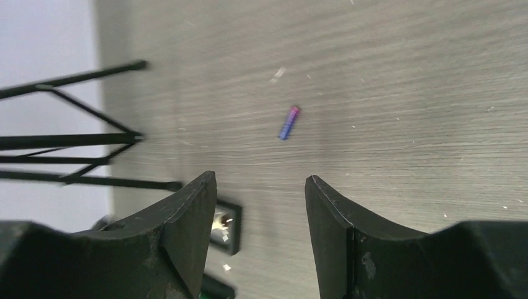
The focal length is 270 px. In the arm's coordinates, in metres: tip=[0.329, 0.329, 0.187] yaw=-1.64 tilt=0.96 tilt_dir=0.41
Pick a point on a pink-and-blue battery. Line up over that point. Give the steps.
Pink-and-blue battery: pixel (292, 116)
Going straight down, the gripper lands at: (350, 157)
Error right in the image ≈ -0.069 m
Error up in the image ≈ 0.046 m
Image right, in the arm's axes = (cos(yaw), sin(yaw)) = (cos(-1.64), sin(-1.64)) = (-0.069, -0.998)
Image up, in the arm's axes = (-sin(yaw), cos(yaw)) = (0.998, -0.069)
Move = error right * image right + error up * image up = -0.069 * (-0.069, -0.998) + 0.046 * (0.998, -0.069) = (0.051, 0.066) m
Target = tip + move = (0.329, 0.329) + (0.051, 0.066) = (0.380, 0.395) m
Length of the move = sqrt(0.051^2 + 0.066^2) = 0.083 m
Lined up already (within 0.02 m)? 0.083 >= 0.02, so no
